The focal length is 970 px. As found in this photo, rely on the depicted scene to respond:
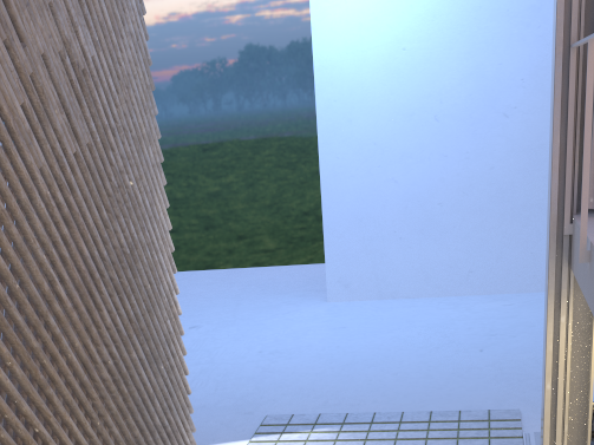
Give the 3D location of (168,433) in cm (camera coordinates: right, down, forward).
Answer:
(-65, 103, 484)

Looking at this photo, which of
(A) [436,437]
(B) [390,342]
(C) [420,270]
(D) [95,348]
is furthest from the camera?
(C) [420,270]

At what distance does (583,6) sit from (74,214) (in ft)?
5.88

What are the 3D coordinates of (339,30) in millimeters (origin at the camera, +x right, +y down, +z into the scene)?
(368, -1584, 9566)

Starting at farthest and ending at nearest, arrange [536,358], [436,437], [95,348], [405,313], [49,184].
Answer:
[405,313] → [536,358] → [436,437] → [95,348] → [49,184]

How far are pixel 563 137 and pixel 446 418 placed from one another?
285 centimetres

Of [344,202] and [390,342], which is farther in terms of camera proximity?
[344,202]

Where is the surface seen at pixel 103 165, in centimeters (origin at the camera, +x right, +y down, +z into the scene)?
(-79, -21, 419)

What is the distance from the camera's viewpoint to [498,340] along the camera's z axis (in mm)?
7696

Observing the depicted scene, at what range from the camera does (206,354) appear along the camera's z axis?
8007 mm

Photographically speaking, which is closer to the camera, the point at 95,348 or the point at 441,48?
the point at 95,348

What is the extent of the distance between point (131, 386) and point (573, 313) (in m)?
1.86

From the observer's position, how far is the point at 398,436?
5519 millimetres

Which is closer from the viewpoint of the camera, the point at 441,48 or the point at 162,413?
the point at 162,413

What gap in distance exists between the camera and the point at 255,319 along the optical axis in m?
9.30

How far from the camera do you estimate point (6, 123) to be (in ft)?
10.2

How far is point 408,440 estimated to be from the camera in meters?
5.42

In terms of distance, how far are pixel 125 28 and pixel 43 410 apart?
2.27m

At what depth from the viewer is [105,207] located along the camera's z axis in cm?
414

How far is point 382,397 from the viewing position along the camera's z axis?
6379 mm

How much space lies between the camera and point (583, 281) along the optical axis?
2.85 meters

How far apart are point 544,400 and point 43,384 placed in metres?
1.69

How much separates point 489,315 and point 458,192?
1.37 meters
